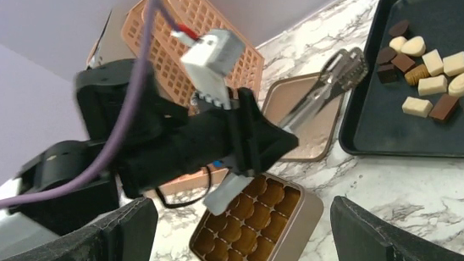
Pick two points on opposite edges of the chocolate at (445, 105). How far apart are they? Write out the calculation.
Physical size ≈ 3.8 cm
Edges: (436, 120), (452, 96)
Size in pixels = √((452 - 436)² + (120 - 96)²) = 29 px
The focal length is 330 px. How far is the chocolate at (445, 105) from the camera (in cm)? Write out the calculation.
Depth = focal length · physical size / size in pixels = 330 · 3.8 / 29 = 43.2 cm
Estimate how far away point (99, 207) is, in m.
0.301
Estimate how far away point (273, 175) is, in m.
0.533
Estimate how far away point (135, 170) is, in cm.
30.6
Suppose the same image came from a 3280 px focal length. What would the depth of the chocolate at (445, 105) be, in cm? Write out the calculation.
Depth = focal length · physical size / size in pixels = 3280 · 3.8 / 29 = 429.8 cm
